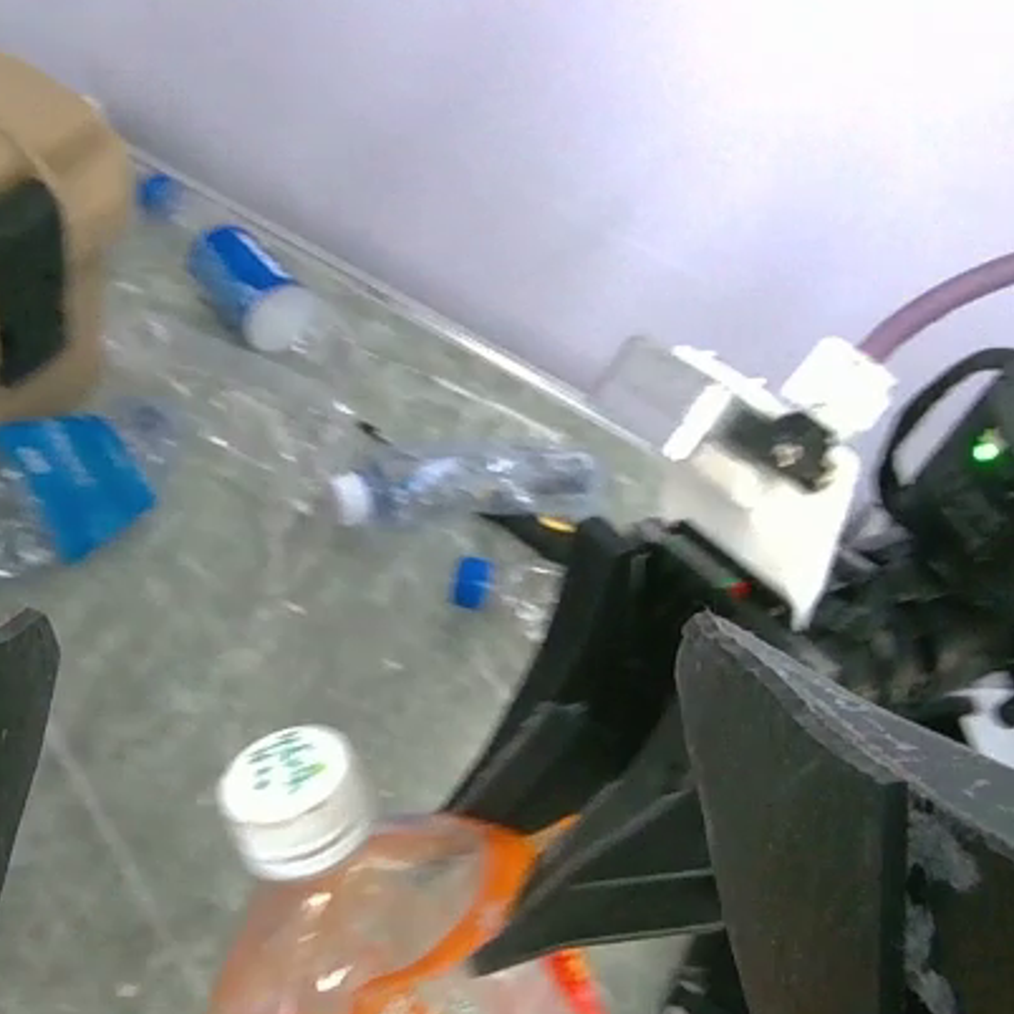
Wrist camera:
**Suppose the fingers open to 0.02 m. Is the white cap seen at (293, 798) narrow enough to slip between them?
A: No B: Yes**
A

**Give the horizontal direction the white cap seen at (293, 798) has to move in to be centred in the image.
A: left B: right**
B

